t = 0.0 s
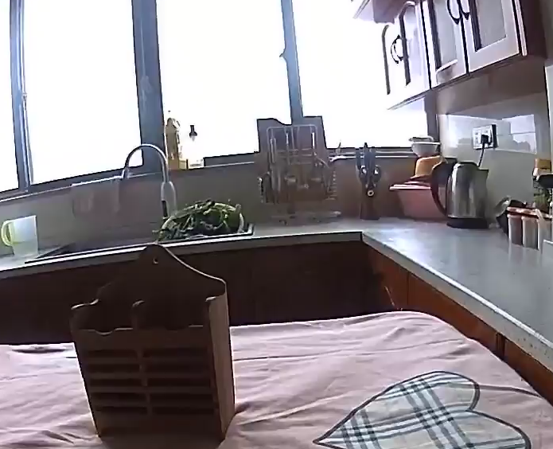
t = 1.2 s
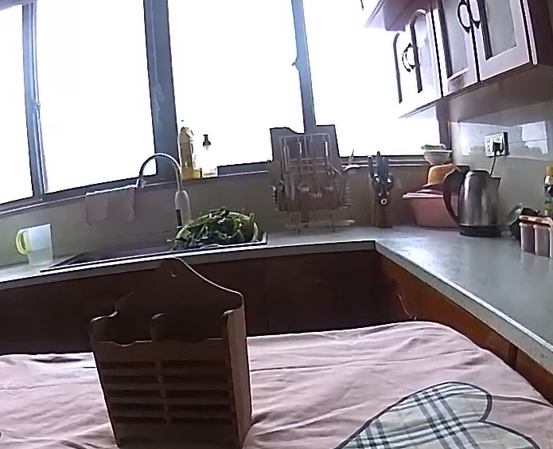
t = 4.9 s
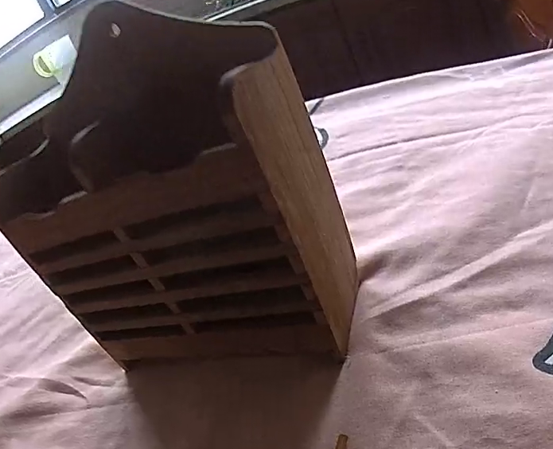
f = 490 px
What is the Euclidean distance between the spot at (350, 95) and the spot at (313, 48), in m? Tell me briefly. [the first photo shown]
My estimate is 0.29 meters.
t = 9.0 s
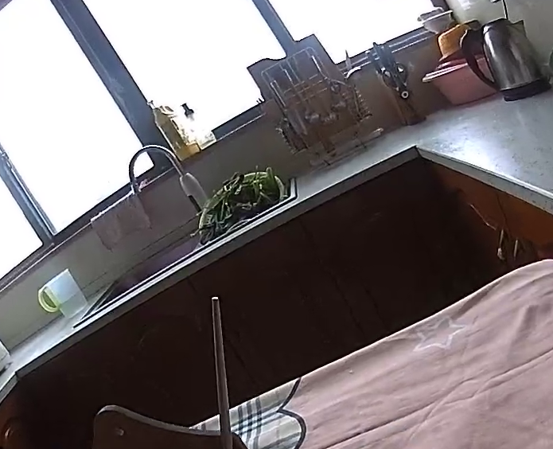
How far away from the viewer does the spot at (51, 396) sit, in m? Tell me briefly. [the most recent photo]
Estimated at 1.44 meters.
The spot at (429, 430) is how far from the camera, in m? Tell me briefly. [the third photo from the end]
About 0.44 meters.
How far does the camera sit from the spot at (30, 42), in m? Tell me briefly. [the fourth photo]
The spot at (30, 42) sits about 1.93 meters away.
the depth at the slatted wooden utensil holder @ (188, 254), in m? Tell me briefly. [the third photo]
About 0.21 meters from the camera.
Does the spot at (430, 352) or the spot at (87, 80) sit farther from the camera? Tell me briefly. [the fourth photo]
Farther: the spot at (87, 80)
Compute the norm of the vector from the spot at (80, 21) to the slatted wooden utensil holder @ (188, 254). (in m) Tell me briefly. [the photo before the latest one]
Around 1.86 meters, point to point.
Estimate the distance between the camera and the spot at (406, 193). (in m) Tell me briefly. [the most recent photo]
The depth is 1.26 meters.
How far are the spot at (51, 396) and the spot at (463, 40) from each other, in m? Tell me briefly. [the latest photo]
About 1.69 meters, straight-line.
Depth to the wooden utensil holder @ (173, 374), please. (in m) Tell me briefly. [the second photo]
Estimated at 0.45 meters.
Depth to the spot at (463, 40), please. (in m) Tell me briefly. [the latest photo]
About 1.26 meters from the camera.
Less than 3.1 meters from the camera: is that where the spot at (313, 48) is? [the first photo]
yes
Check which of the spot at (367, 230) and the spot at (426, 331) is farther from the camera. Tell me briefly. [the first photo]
It would be the spot at (367, 230).
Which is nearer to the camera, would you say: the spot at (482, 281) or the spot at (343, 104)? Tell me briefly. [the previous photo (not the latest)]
Closer: the spot at (482, 281)
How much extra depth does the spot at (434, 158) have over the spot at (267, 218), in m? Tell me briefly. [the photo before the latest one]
The spot at (434, 158) is farther by 0.15 meters.
